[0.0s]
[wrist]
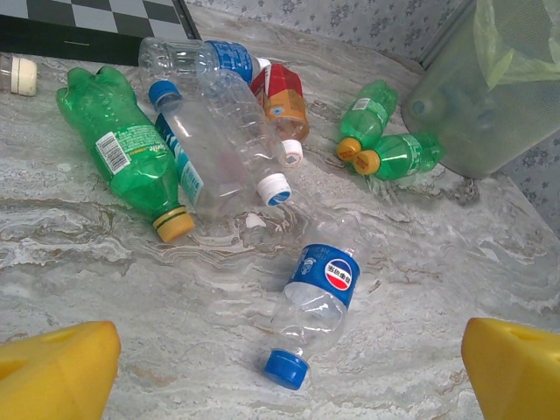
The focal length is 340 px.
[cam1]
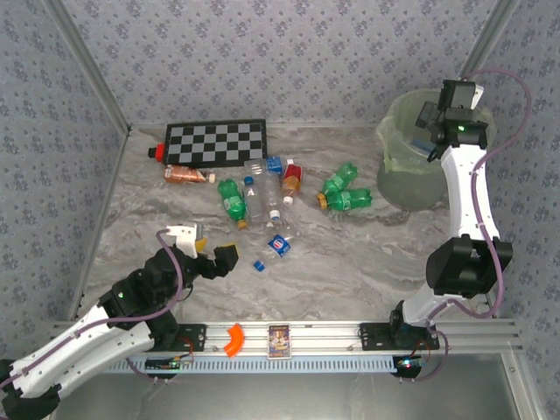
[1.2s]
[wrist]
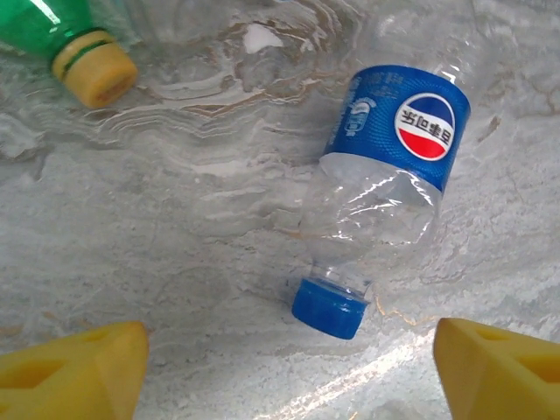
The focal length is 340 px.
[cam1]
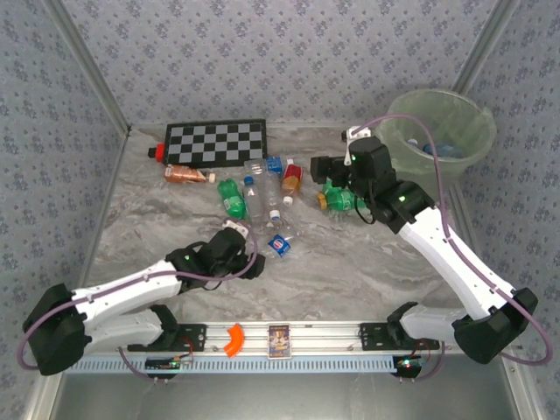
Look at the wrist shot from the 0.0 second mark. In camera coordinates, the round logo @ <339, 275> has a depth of 28.5 centimetres.
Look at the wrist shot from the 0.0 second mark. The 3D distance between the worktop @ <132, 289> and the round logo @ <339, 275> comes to 16.6 centimetres.
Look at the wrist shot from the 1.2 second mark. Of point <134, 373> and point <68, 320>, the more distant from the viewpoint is point <68, 320>.
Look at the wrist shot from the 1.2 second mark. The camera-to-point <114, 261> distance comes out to 15.8 centimetres.
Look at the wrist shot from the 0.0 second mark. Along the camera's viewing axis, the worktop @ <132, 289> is 26.8 centimetres out.
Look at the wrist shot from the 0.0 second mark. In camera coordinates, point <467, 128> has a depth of 53.0 centimetres.
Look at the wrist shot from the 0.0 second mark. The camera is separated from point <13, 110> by 31.2 centimetres.
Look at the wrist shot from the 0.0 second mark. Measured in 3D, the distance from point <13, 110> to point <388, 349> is 41.7 centimetres.
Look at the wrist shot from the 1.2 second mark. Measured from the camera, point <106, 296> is 15.5 centimetres away.
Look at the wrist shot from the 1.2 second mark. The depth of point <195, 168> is 17.3 centimetres.
